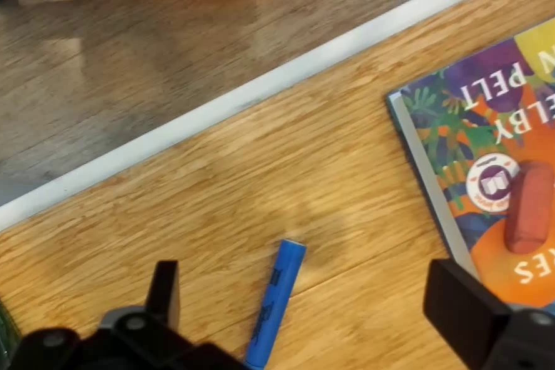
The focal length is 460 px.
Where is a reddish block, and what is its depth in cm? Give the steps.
Pixel: (530, 208)
Opposite edges: (523, 253), (537, 161)
Size in pixels = √((537 - 523)² + (253 - 161)²) = 93 px
True size ≈ 5.8 cm
Depth = focal length · true size / size in pixels = 460 · 5.8 / 93 = 28.7 cm
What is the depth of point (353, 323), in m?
0.337
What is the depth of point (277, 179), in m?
0.332
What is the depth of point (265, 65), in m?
1.091
